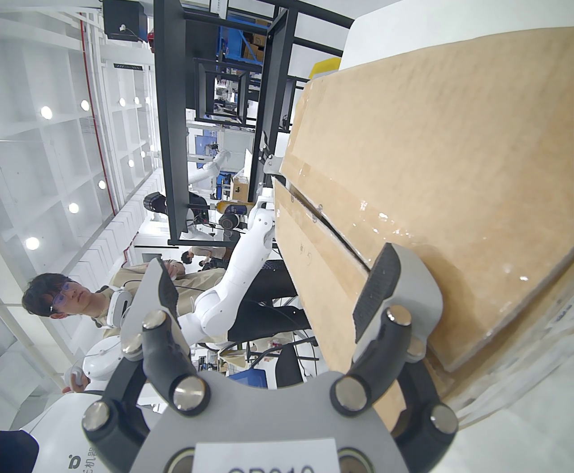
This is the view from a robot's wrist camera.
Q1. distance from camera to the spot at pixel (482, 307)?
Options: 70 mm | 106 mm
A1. 70 mm

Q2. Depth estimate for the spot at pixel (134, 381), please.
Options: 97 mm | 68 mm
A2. 68 mm

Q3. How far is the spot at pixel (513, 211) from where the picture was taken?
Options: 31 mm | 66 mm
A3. 66 mm

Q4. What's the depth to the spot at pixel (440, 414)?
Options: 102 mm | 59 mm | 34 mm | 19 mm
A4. 59 mm

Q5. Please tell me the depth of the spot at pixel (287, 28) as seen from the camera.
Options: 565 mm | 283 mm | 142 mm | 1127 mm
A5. 565 mm

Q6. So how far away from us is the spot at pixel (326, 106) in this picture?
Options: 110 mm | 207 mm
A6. 207 mm

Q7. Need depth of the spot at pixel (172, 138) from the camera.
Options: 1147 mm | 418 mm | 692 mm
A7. 692 mm

